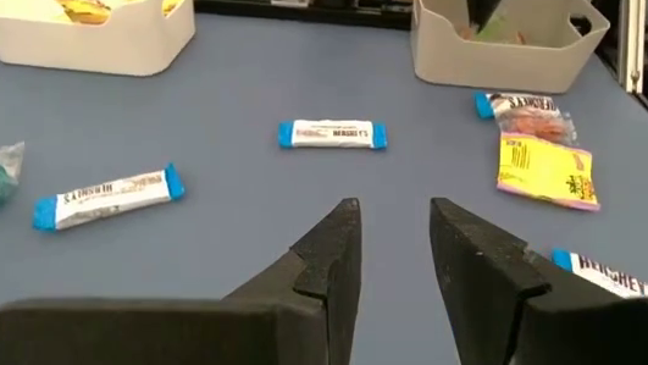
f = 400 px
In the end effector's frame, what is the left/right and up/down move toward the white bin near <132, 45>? Left 23.3 centimeters; up 2.4 centimeters
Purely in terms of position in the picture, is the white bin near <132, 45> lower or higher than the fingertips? Higher
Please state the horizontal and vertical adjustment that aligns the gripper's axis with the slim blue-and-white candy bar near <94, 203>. Left 19.3 centimeters; down 6.9 centimeters
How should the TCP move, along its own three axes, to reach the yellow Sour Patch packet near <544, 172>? Right 14.2 centimeters; down 7.0 centimeters; forward 20.5 centimeters
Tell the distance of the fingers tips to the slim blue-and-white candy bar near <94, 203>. About 25.1 centimeters
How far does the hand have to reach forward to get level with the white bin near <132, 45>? About 29.9 centimeters
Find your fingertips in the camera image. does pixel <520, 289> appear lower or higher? Lower
